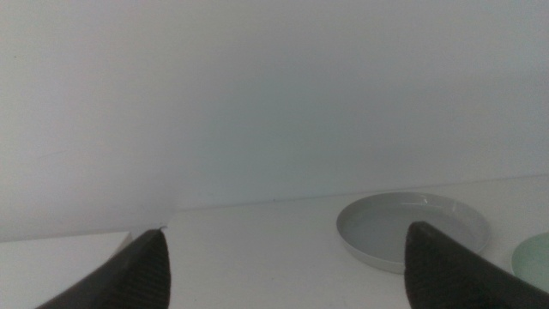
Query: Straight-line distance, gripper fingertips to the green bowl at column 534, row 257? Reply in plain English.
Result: The distance separating the green bowl at column 534, row 257 from the fingertips is 42.2cm.
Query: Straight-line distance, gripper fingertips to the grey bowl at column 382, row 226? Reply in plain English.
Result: The distance separating the grey bowl at column 382, row 226 from the fingertips is 44.4cm.
